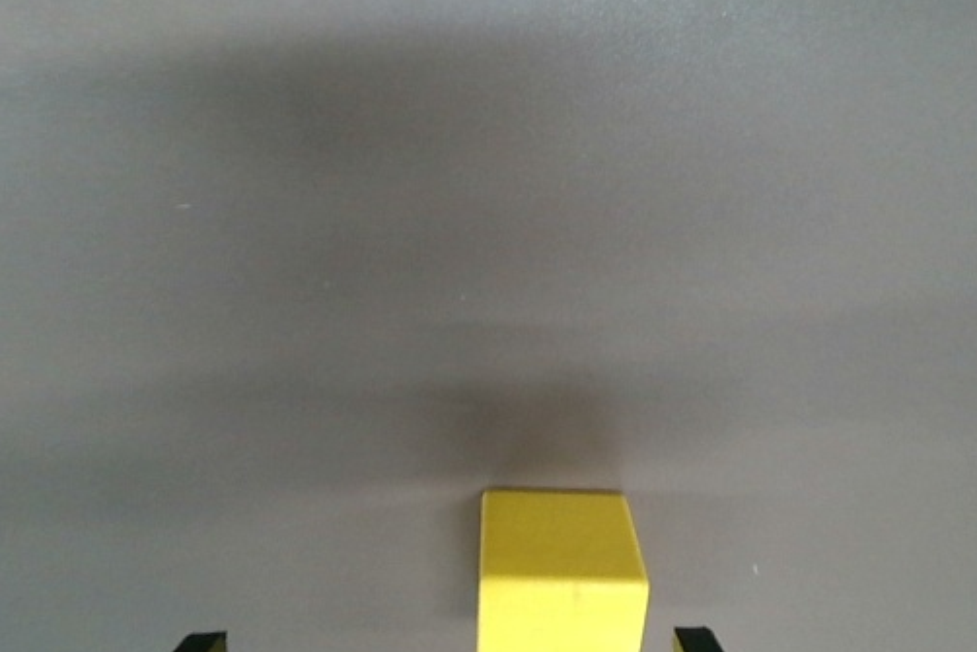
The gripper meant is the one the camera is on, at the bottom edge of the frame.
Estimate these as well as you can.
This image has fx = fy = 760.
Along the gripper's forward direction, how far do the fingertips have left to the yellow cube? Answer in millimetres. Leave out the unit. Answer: 52
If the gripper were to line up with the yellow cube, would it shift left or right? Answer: right
